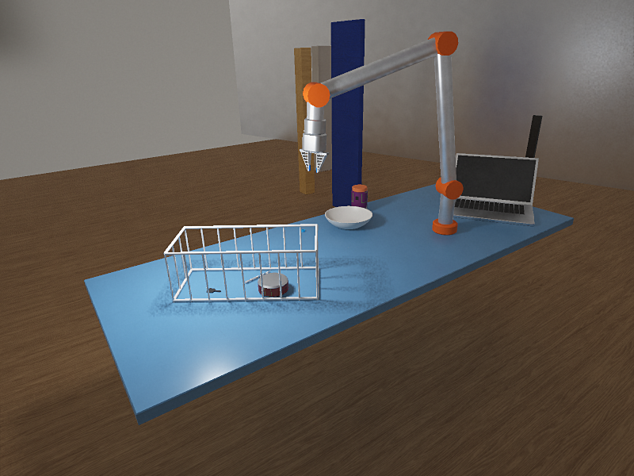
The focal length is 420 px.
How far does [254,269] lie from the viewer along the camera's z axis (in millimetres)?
1292

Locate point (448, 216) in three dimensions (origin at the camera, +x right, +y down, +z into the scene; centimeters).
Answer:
(46.5, -7.7, 149.1)

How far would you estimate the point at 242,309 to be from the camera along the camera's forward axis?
110.0 centimetres

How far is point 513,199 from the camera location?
1762 millimetres

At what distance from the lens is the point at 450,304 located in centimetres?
218.1

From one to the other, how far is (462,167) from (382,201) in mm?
383

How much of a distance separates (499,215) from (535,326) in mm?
699

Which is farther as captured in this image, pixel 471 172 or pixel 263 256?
pixel 471 172

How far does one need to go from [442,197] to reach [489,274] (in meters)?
1.187

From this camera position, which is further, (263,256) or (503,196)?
(503,196)

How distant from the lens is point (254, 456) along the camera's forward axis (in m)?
1.387

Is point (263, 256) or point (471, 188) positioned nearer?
point (263, 256)

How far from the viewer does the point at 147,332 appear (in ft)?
3.350

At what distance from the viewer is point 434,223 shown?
1522mm

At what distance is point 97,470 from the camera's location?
1355mm

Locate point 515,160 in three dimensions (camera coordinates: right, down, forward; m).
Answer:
(0.844, -0.329, 1.787)

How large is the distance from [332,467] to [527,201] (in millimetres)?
1274
